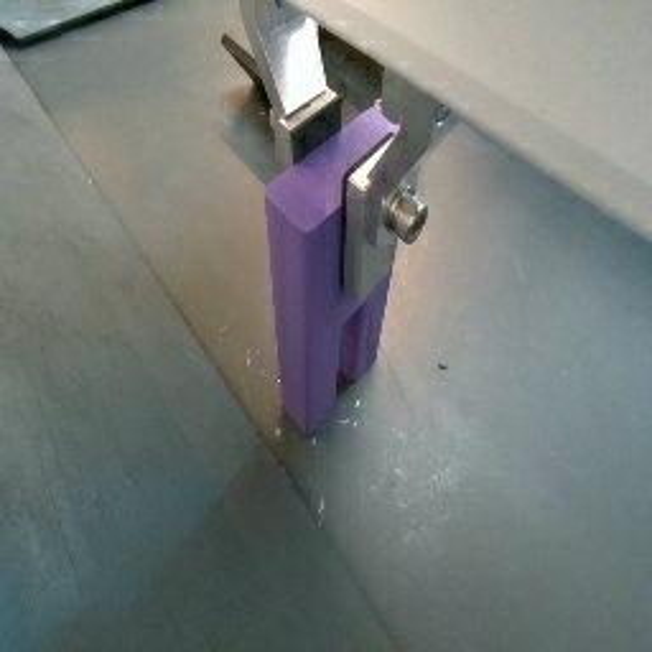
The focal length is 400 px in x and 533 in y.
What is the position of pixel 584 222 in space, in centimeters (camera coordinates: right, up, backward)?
(18.0, 5.2, -26.7)

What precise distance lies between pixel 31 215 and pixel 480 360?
0.232 metres

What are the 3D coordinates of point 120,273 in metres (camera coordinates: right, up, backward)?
(-0.099, 0.020, -0.198)

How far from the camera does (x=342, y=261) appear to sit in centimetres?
13.9

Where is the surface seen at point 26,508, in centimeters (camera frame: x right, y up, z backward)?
(-7.3, -3.4, -9.9)

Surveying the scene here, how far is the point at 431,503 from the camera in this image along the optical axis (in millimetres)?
179

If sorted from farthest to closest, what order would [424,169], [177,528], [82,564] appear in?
1. [424,169]
2. [177,528]
3. [82,564]

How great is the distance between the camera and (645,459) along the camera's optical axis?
0.629 ft

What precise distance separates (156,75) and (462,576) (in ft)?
1.148

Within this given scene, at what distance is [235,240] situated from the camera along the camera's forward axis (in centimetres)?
24.8

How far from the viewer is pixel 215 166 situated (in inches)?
11.04

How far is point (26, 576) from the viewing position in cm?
9.0

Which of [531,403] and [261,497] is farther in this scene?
[531,403]

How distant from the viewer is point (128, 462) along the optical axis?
4.98 inches

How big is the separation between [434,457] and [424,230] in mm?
117

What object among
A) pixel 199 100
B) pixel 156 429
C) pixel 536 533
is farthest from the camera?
pixel 199 100

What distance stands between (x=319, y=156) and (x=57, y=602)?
0.379 ft

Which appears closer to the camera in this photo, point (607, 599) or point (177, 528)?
point (177, 528)

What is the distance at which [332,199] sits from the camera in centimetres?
12.3

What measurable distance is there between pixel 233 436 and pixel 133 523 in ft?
0.185

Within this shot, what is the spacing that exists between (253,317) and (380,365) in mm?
73

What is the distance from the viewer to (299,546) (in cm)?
14.8
